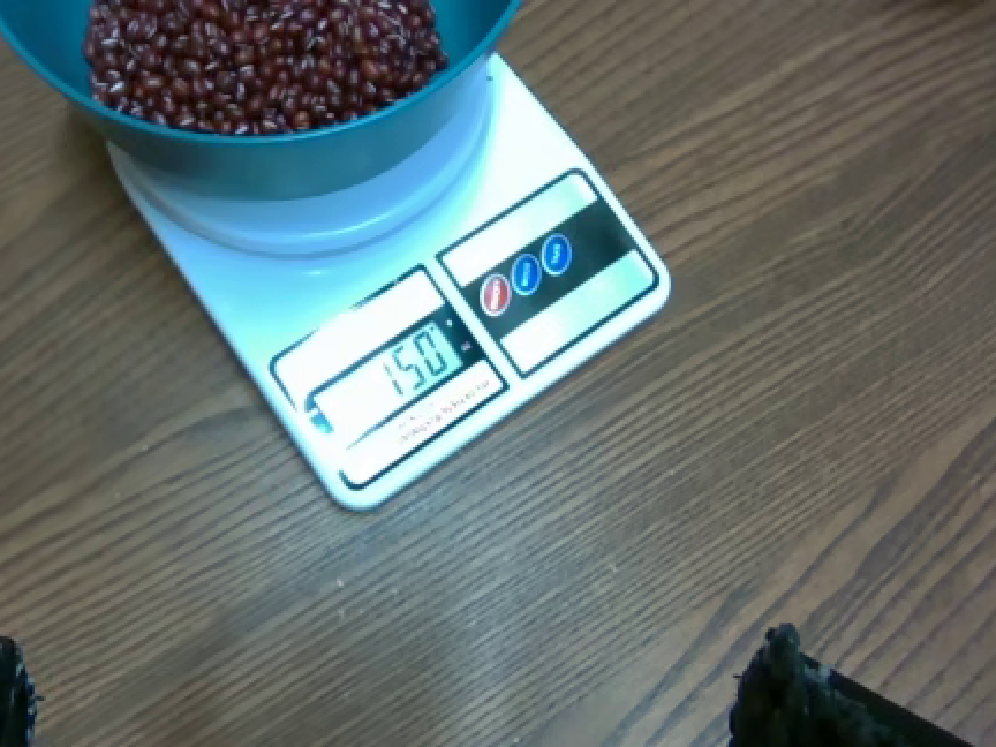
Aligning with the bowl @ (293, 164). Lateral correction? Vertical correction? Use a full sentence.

Depth aside, aligning with the bowl needs a move of 0.029 metres left and 0.042 metres up.

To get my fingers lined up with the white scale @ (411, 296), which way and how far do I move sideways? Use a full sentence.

The side offset from the fingertips to the white scale works out to 0.005 metres right.

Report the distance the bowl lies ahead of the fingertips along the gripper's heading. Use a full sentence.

The forward offset of the bowl from the gripper's fingertips along the gripper's pointing direction is 0.155 metres.

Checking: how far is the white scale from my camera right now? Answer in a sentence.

The distance from the camera to the white scale comes out to 0.271 metres.

